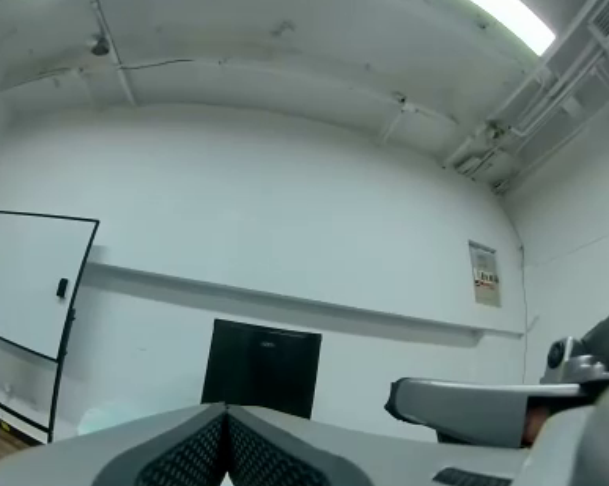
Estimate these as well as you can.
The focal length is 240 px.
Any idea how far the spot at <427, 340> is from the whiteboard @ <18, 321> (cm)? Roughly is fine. Around 282 cm, point to point.
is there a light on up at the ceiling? yes, there is
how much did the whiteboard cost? can't tell from the photo
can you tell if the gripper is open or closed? not clearly from this view
